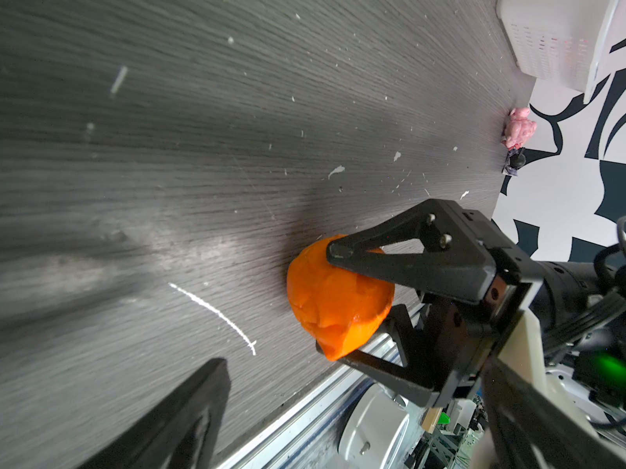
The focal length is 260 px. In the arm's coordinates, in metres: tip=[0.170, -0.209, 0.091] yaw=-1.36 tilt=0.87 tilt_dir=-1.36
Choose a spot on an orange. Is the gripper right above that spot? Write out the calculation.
Orange: pixel (339, 301)
Spot straight below the gripper: (236, 282)
Gap right in the picture ≈ 0.030 m
Gap up in the picture ≈ -0.006 m
Picture right, in the arm's axes = (cos(yaw), sin(yaw)) = (cos(-1.36), sin(-1.36)) = (0.209, -0.978)
Picture up, in the arm's axes = (-sin(yaw), cos(yaw)) = (0.978, 0.209)
Move = gap right × picture right + gap up × picture up = 0.030 × (0.209, -0.978) + (-0.006) × (0.978, 0.209) = (0.000, -0.031) m
Target = tip + move = (0.170, -0.209) + (0.000, -0.031) = (0.170, -0.240) m
Distance to move = √(0.000² + (-0.031)²) = 0.031 m
Lined up (within 0.02 m)? 0.031 ≥ 0.02, so no
